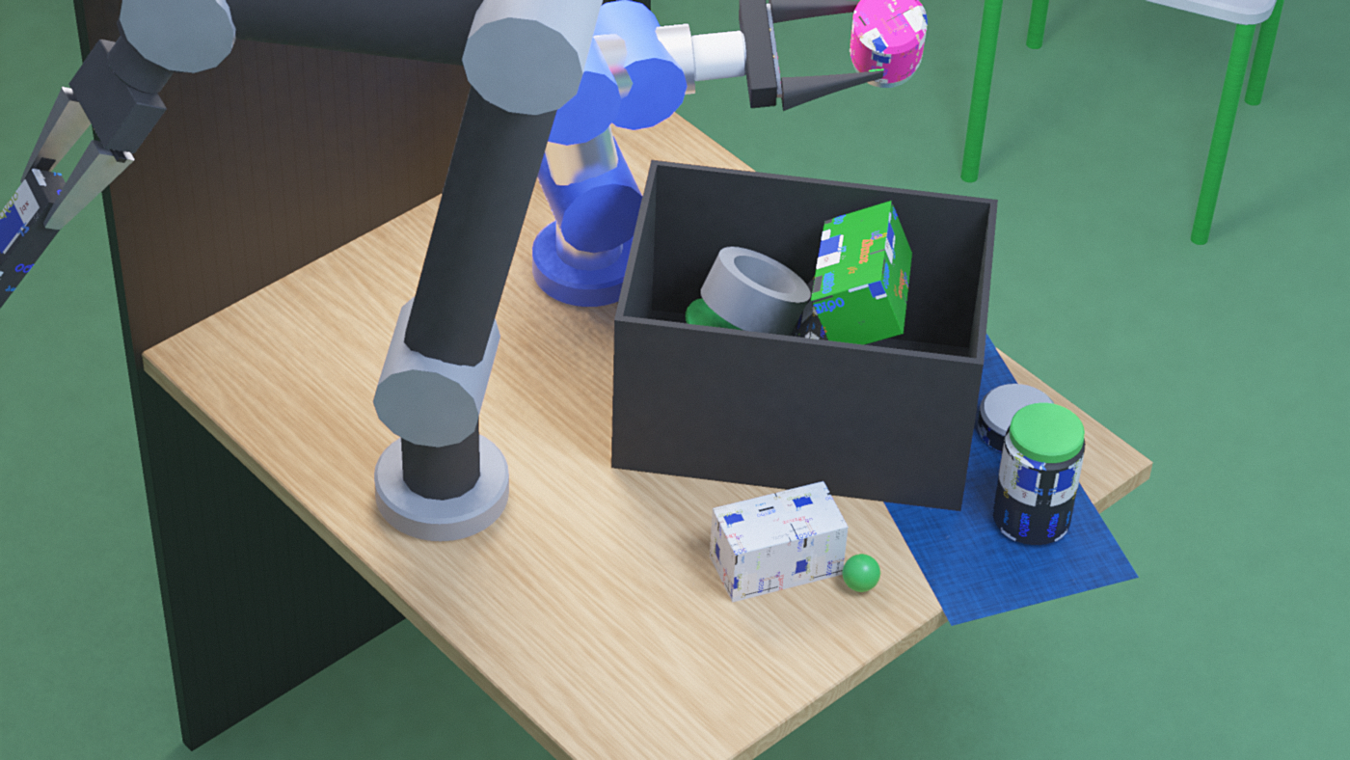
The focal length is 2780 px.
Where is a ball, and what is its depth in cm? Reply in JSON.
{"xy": [861, 572], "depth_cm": 286.6}
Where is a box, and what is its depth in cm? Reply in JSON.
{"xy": [777, 541], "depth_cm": 283.9}
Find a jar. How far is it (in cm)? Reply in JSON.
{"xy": [1039, 474], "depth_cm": 286.4}
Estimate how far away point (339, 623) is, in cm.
367.8
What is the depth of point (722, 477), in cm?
299.4
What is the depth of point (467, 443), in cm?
287.8
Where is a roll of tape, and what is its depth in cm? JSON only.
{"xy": [755, 292], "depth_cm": 297.9}
